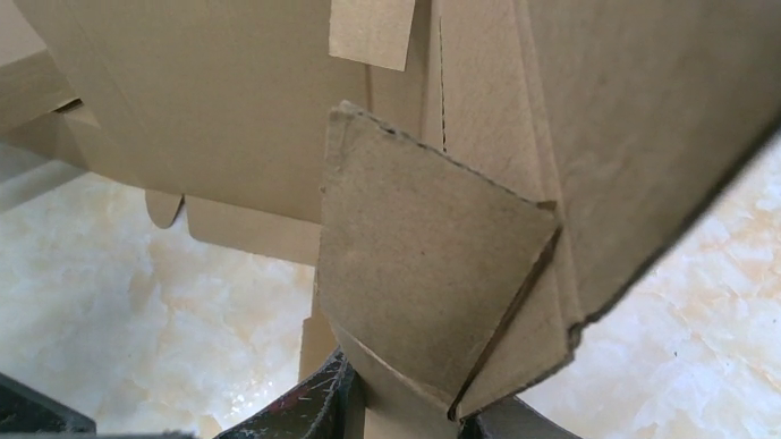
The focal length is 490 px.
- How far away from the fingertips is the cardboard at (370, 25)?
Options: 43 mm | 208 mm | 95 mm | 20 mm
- 95 mm
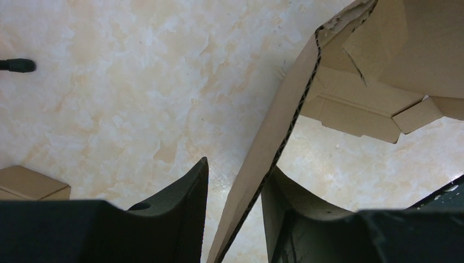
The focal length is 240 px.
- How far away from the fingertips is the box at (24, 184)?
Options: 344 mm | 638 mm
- 344 mm
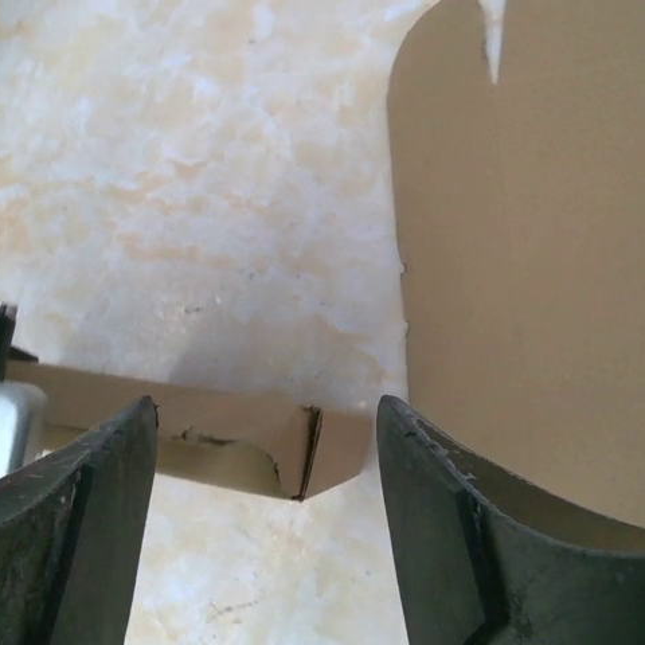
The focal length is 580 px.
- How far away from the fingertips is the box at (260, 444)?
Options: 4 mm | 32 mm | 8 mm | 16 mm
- 32 mm
